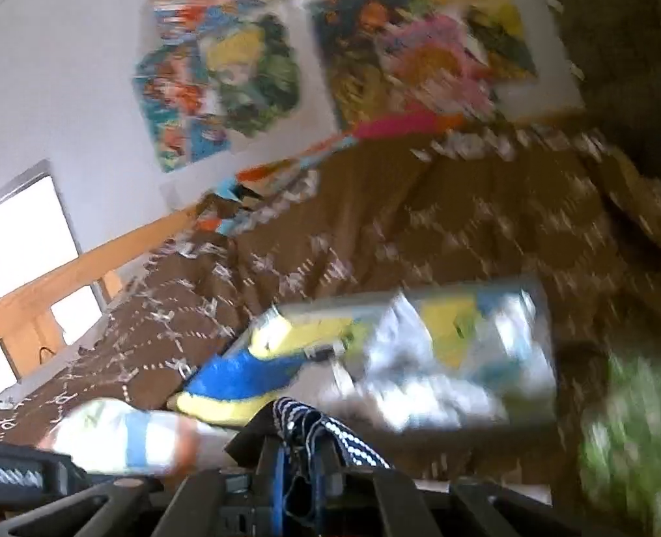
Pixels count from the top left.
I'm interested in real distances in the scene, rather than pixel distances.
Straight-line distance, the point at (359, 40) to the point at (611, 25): 26 inches.
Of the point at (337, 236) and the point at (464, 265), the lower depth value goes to the point at (464, 265).
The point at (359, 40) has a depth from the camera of 45 inches.
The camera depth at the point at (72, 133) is 57 inches.
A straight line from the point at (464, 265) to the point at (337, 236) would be 8 inches long.
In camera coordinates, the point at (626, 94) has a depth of 27 inches.
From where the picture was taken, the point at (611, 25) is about 26 inches away.
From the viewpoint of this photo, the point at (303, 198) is 32 inches away.
